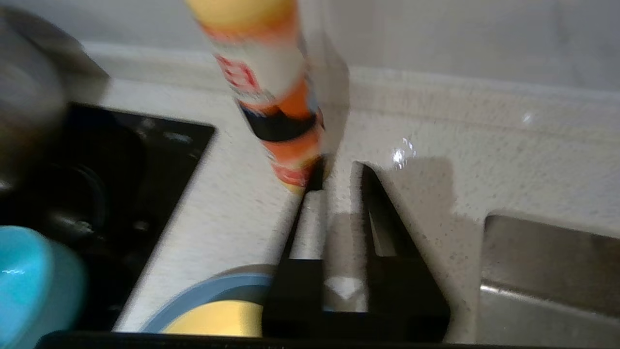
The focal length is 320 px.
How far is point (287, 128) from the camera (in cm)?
20.9
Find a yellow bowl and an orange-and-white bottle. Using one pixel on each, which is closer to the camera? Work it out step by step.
Yellow bowl: at (223, 318), depth ≈ 22.5 cm
Orange-and-white bottle: at (250, 27), depth ≈ 14.4 cm
Depths: 14.4 < 22.5
Answer: orange-and-white bottle
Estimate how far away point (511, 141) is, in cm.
31.6
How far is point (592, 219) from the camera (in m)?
0.269
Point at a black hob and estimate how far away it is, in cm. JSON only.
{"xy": [98, 198], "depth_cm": 33.6}
